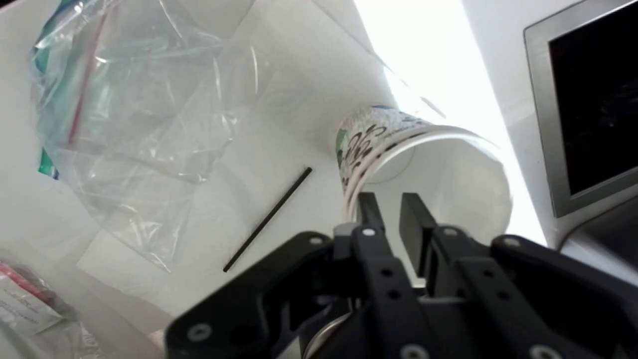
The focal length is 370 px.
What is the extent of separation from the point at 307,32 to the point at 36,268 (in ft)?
0.946

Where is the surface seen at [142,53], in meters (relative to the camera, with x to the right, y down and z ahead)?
(-0.089, -0.064, 0.182)

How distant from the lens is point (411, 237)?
158mm

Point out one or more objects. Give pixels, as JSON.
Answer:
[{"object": "cup", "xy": [458, 174]}]

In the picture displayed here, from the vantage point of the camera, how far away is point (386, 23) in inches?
10.19

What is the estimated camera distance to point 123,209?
21.5 cm

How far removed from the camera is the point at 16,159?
0.265 m

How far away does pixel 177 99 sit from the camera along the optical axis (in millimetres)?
183

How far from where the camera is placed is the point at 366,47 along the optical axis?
0.865 ft

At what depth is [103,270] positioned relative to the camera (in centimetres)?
31.0

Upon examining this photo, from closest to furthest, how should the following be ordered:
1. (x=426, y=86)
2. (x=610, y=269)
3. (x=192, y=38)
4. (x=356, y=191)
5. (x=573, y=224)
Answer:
(x=356, y=191), (x=192, y=38), (x=426, y=86), (x=610, y=269), (x=573, y=224)

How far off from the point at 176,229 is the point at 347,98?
15.2 centimetres

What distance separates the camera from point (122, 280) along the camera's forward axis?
31.6cm

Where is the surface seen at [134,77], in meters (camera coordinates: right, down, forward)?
(-0.093, -0.052, 0.182)

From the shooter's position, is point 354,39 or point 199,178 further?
point 354,39

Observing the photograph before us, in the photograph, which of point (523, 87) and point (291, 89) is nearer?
point (291, 89)

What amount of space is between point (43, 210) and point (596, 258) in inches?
18.43

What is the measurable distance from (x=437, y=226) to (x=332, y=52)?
17.0cm
